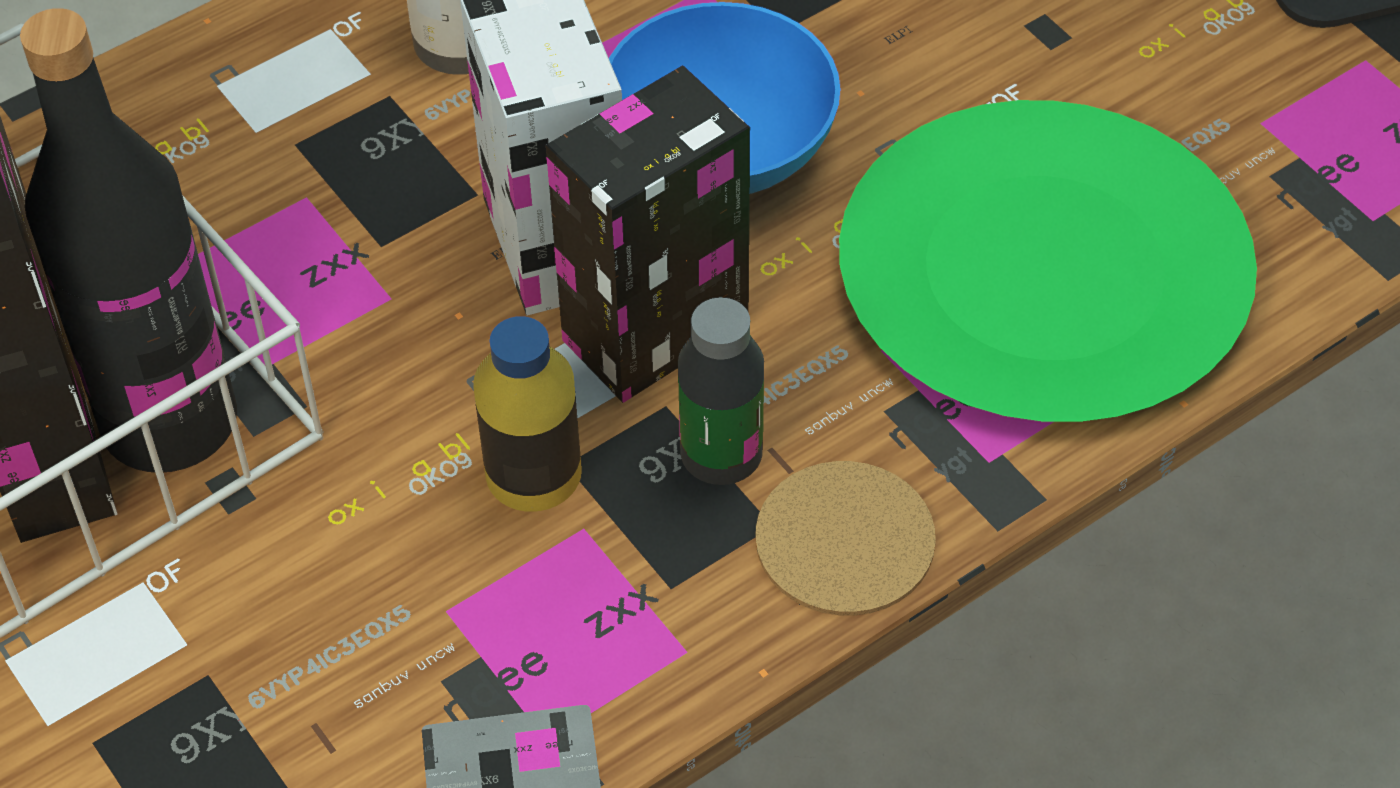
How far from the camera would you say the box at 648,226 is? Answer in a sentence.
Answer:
It's 4 feet away.
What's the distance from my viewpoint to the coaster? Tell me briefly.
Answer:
About 5 feet from the camera.
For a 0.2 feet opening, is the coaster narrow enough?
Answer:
Nope.
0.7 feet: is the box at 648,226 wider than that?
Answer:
Nope.
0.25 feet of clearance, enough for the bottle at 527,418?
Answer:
Yep.
